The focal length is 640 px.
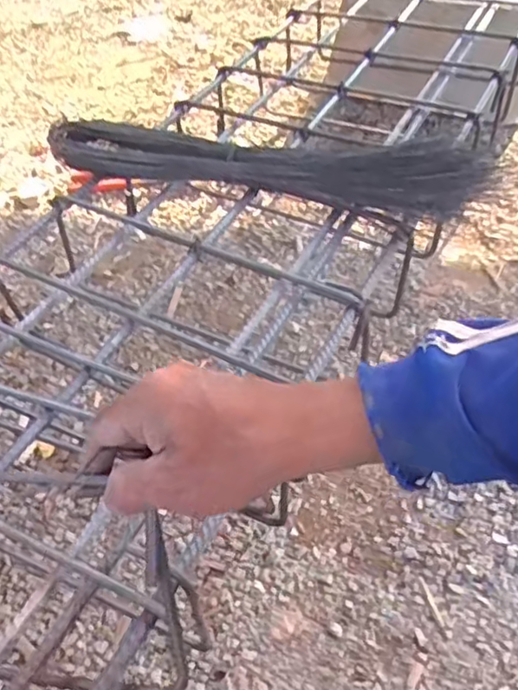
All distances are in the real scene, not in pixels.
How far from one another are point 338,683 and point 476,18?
0.92m

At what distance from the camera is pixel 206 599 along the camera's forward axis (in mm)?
595

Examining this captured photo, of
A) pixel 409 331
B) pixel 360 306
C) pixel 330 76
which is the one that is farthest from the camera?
pixel 330 76

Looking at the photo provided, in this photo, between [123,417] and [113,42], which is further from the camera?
[113,42]

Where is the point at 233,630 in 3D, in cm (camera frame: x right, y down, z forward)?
(-2.4, 25.4, 57.7)

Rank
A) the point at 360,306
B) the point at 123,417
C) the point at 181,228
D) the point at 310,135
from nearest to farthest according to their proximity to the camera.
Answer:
the point at 123,417
the point at 360,306
the point at 310,135
the point at 181,228

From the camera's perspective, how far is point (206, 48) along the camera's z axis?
4.239 feet

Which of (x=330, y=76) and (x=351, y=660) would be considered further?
(x=330, y=76)

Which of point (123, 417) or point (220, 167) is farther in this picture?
point (220, 167)

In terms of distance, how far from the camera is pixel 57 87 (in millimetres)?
1202

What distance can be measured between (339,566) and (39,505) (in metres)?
0.31

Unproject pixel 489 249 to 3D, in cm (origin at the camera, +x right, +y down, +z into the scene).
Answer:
(32.7, -13.6, 92.9)

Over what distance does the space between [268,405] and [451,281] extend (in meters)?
0.63

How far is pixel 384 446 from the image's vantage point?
0.30 m

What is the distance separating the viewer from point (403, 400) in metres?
0.29

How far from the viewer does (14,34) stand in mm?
1320

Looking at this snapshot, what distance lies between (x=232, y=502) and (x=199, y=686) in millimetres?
328

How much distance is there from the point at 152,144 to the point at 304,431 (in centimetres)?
45.2

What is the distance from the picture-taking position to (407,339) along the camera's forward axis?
806mm

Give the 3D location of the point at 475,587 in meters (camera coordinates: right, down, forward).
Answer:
(0.199, 0.224, 0.610)

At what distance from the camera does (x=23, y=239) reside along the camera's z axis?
927 millimetres

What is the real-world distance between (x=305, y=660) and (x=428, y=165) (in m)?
0.46

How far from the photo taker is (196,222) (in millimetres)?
966
